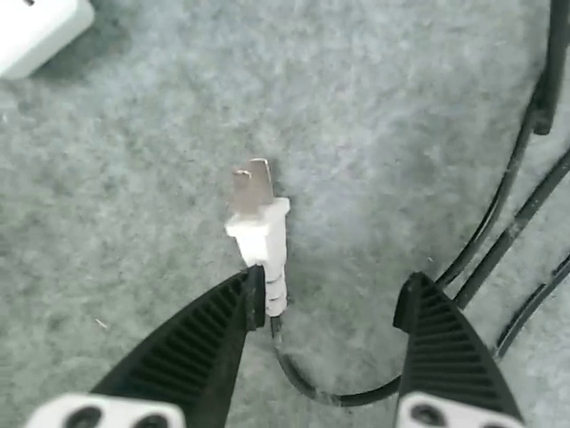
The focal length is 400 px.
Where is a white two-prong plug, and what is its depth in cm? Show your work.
Pixel: (256, 225)
Endpoints: (231, 236), (285, 238)
Size in pixels = √((285 − 231)² + (238 − 236)²) = 54 px
True size ≈ 1.8 cm
Distance from the camera = focal length × true size ÷ size in pixels = 400 × 1.8 ÷ 54 = 13.3 cm
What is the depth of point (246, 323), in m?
0.117
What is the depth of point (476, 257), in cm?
17.2
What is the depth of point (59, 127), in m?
0.121
